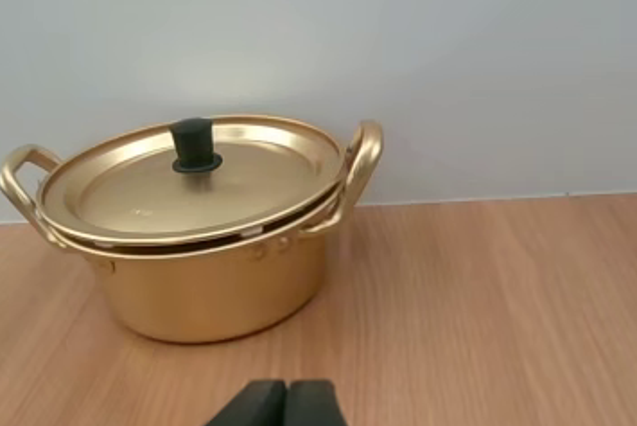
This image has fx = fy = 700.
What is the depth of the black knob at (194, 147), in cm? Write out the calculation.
Physical span ≈ 2.9 cm
Edges: (191, 118), (198, 172)
Span in pixels = √((198 - 191)² + (172 - 118)²) = 54 px
Distance from the camera = focal length × physical span / span in pixels = 700 × 2.9 / 54 = 37.6 cm
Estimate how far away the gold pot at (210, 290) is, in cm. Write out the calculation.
Physical span ≈ 11.9 cm
Edges: (184, 121), (220, 341)
Span in pixels = √((220 - 184)² + (341 - 121)²) = 223 px
Distance from the camera = focal length × physical span / span in pixels = 700 × 11.9 / 223 = 37.4 cm
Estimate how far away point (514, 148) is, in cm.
47.9
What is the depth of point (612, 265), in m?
0.415
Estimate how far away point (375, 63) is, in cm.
45.2
